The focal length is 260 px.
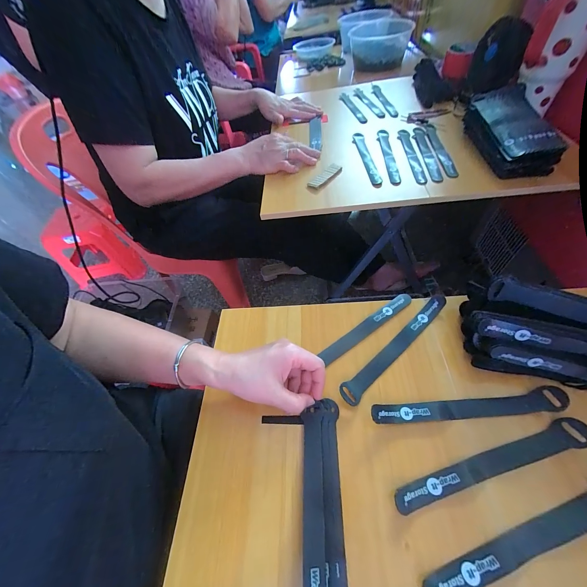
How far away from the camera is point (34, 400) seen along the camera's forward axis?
157mm

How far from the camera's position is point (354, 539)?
0.752 feet

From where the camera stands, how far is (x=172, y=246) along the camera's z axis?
73.3 cm

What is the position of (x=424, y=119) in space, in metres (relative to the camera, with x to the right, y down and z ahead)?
(0.348, -0.460, 0.682)

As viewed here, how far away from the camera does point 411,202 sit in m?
0.468

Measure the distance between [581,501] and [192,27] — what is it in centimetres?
203.5

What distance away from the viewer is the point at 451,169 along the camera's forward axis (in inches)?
20.52

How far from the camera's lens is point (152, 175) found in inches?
20.29

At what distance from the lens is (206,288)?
1096 mm

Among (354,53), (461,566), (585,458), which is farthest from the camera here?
(354,53)

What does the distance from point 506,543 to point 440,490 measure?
56 mm

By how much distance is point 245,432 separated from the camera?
0.296 m

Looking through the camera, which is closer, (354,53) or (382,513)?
(382,513)

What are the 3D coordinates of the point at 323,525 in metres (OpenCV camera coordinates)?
(0.028, 0.214, 0.237)

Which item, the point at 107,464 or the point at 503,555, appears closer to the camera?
the point at 107,464

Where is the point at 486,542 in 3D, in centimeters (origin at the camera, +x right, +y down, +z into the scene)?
(16.6, 21.4, 22.2)

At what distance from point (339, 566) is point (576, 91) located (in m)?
1.024

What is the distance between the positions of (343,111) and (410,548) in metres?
0.941

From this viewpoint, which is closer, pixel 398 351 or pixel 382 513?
pixel 382 513

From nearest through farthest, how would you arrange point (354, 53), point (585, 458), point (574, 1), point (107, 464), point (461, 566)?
1. point (107, 464)
2. point (461, 566)
3. point (585, 458)
4. point (574, 1)
5. point (354, 53)

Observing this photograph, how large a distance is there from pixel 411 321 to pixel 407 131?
1.762 ft

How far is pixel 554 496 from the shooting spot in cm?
23.6

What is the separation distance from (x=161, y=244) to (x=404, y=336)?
0.687 m
